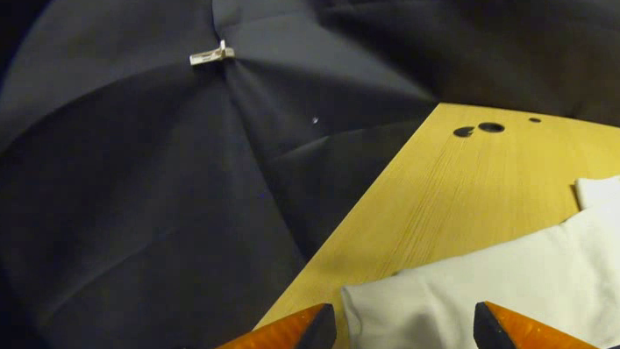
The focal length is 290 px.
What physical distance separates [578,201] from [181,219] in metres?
0.646

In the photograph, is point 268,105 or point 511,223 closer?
point 511,223

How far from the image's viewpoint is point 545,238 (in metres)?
0.200

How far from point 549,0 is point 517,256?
48.8 cm

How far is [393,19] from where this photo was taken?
1.543 feet

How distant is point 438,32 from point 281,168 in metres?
0.448

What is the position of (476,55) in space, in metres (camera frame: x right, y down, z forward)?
(0.304, -0.276, 0.435)

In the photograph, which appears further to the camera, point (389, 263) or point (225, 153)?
point (225, 153)

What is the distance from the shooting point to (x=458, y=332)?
0.156 m

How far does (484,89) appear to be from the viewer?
1.581 ft

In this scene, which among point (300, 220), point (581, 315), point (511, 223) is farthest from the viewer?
point (300, 220)

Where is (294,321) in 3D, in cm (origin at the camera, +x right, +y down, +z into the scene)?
(-1.3, 7.8, 11.9)

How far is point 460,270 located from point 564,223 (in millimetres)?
142

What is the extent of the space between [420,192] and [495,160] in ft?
0.449

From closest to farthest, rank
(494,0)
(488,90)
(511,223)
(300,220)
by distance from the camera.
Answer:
(511,223)
(494,0)
(488,90)
(300,220)

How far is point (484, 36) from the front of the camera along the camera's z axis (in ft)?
1.295

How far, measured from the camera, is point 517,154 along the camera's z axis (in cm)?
33.6

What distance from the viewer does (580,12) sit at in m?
0.230

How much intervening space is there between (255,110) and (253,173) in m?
0.141

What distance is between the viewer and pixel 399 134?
61.4cm

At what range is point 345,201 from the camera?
66.0 centimetres

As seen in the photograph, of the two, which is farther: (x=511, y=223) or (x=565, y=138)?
(x=565, y=138)

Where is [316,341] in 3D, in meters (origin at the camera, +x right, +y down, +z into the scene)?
(-0.004, 0.084, 0.107)
